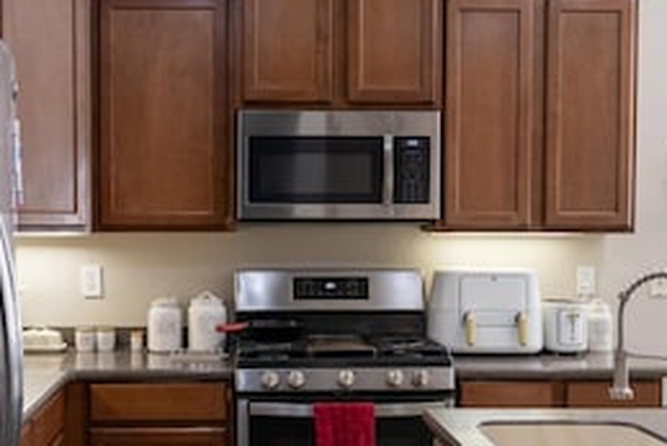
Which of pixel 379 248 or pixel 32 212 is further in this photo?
pixel 379 248

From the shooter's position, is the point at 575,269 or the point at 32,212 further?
the point at 575,269

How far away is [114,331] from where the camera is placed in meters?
4.07

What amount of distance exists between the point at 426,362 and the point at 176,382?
2.81 ft

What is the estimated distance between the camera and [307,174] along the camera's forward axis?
3842 millimetres

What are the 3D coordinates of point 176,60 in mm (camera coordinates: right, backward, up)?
(-582, -3839, 595)

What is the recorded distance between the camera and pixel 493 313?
3967mm

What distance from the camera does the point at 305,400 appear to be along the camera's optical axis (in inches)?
138

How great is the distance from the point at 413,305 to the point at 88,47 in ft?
5.13

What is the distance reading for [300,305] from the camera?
403 centimetres

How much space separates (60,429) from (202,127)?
1.22m

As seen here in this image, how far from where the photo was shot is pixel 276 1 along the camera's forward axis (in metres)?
3.79

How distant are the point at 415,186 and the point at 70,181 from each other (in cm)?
125

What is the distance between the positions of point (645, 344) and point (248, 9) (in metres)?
2.10

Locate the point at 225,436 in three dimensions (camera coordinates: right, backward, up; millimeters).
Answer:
(-373, -3532, -734)

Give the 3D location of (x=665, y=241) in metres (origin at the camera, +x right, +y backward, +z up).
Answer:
(1.35, -4.38, -0.08)

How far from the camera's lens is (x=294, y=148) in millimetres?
3825

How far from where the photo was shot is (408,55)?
386 centimetres

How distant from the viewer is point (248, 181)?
380 centimetres

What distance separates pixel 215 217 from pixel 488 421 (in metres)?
1.62
